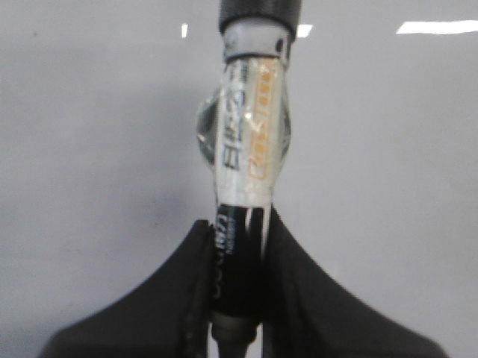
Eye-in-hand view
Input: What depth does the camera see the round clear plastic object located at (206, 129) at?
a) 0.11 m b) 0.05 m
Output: a
